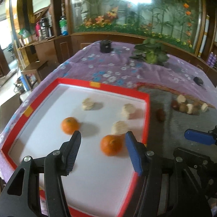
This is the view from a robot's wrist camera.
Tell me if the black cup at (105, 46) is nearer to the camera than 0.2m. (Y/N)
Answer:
N
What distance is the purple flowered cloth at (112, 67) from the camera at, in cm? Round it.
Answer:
Approximately 37cm
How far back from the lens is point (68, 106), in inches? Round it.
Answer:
Approximately 9in
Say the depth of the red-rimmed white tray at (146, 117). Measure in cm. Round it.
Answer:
Approximately 19cm
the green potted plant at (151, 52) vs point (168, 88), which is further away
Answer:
The green potted plant at (151, 52)
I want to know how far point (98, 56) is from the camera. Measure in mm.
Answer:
Approximately 438mm
